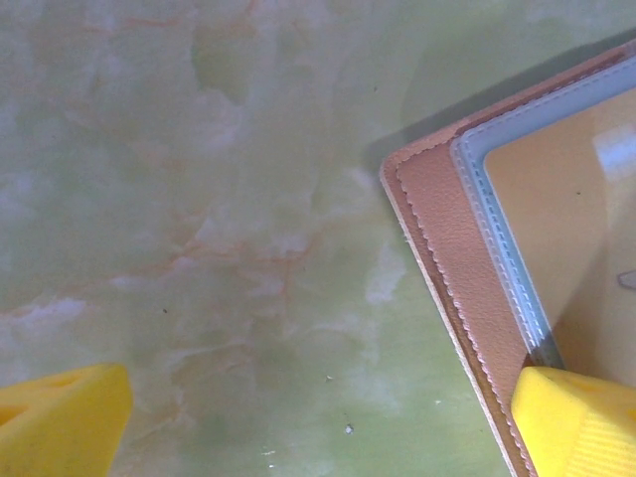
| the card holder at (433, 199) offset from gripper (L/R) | right: 2.6 centimeters |
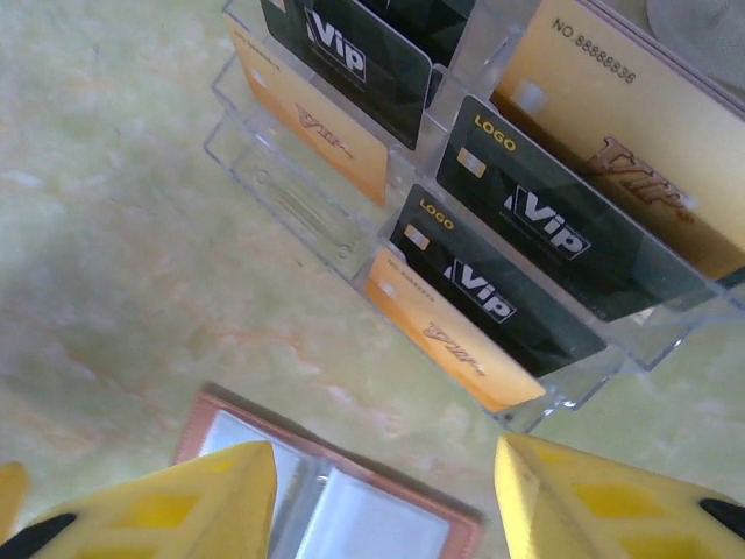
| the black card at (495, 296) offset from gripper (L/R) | right: 4.3 centimeters |
